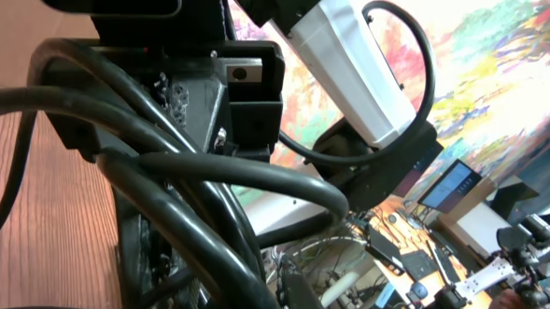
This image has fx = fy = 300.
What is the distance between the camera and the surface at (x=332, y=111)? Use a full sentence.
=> The depth of the surface at (x=332, y=111) is 1.22 metres.
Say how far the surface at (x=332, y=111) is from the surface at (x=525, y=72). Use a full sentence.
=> Between the surface at (x=332, y=111) and the surface at (x=525, y=72), the distance is 1.45 metres.
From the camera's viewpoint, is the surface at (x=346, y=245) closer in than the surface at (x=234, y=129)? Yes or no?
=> no
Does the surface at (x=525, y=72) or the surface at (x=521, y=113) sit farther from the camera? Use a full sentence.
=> Comparing the surface at (x=521, y=113) and the surface at (x=525, y=72), the more distant object is the surface at (x=521, y=113).
